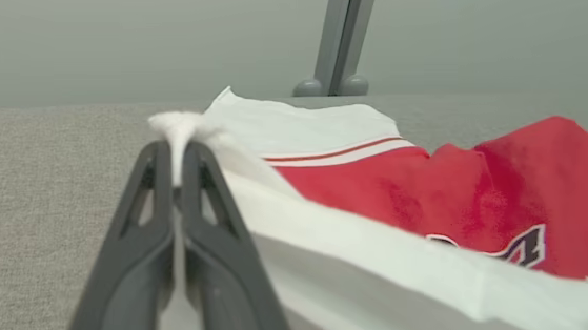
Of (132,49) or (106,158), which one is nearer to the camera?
(106,158)

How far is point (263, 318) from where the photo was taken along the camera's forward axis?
2.69 inches

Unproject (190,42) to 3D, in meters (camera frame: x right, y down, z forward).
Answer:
(-0.130, -0.157, 0.640)

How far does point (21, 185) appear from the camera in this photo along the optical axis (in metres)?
0.277

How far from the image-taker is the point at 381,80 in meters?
0.785

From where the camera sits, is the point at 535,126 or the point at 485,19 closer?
the point at 535,126

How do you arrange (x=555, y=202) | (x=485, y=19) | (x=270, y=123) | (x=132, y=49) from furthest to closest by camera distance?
1. (x=485, y=19)
2. (x=132, y=49)
3. (x=270, y=123)
4. (x=555, y=202)

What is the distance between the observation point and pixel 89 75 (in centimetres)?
62.0

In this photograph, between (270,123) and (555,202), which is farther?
(270,123)

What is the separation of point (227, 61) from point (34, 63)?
0.249m

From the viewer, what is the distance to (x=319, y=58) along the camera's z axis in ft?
2.360

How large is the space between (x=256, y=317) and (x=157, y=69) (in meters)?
0.619

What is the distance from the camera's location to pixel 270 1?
0.644 metres

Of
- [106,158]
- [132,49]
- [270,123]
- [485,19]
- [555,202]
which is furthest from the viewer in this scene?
[485,19]

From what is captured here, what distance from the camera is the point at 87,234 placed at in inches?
9.85

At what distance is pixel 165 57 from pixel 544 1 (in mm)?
533

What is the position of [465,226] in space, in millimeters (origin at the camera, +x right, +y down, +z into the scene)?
(85, 31, 286)

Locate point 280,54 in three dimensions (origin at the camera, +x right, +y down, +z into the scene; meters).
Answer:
(-0.018, -0.150, 0.694)

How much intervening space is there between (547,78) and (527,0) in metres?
0.150

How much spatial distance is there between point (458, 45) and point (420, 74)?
64mm

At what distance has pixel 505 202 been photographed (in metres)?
0.298

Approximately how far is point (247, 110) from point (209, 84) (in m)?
0.306

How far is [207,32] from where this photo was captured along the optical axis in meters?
0.639
